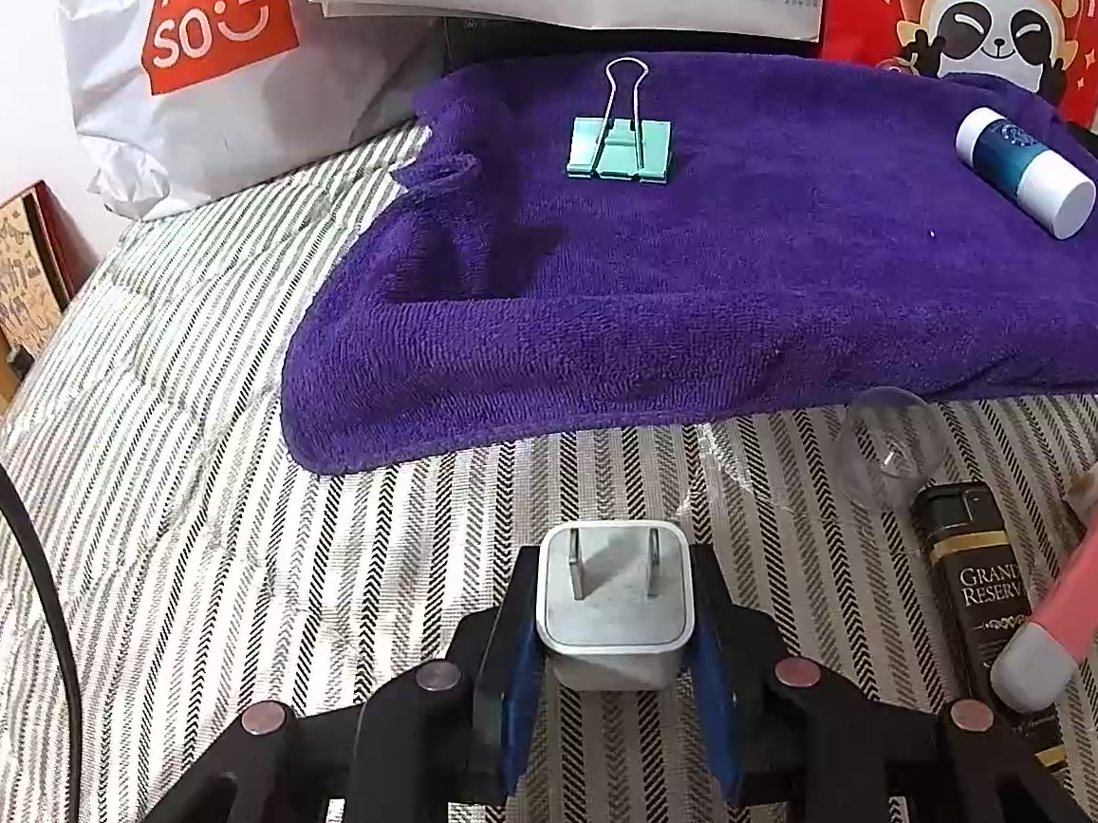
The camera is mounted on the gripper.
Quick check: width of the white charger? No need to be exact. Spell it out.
One inch
